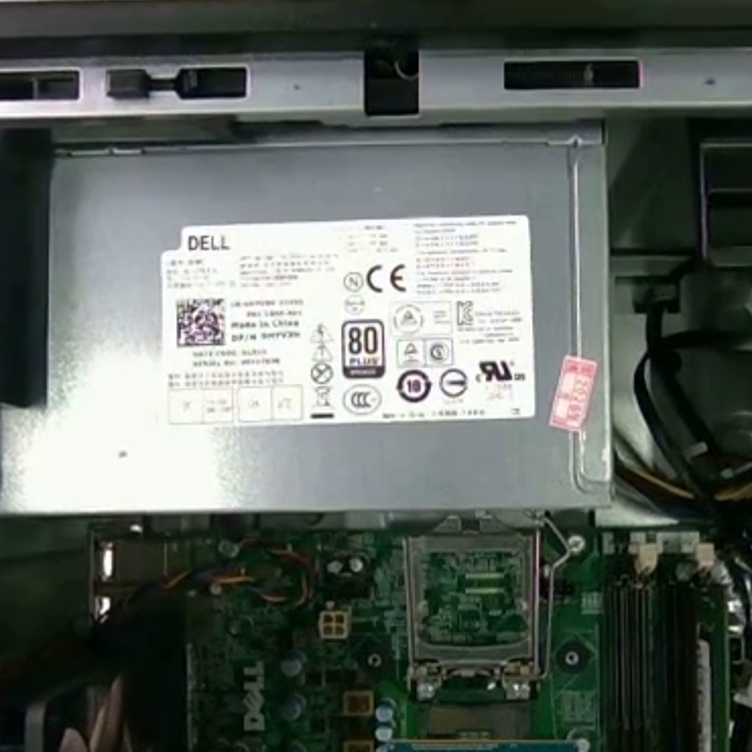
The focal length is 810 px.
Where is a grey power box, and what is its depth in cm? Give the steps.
Pixel: (346, 320)
Opposite edges: (50, 327), (607, 316)
Size in pixels = sqrt((607 - 50)^2 + (327 - 316)^2) = 557 px
Physical size ≈ 11.6 cm
Distance from the camera = focal length * physical size / size in pixels = 810 * 11.6 / 557 = 16.9 cm
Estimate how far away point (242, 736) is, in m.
0.306
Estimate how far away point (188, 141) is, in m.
0.167
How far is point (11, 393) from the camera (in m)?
0.163
